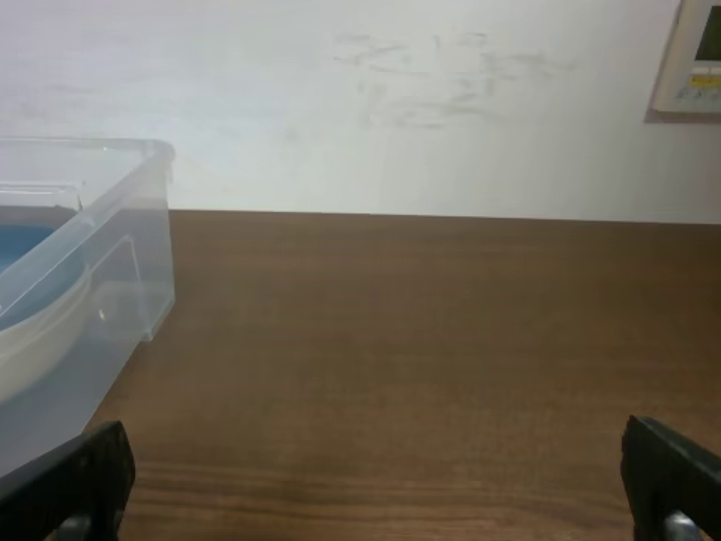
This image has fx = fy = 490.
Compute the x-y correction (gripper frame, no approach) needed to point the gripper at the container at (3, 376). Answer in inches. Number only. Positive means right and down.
(-6.6, 2.6)
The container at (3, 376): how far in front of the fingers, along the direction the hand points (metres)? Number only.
0.110
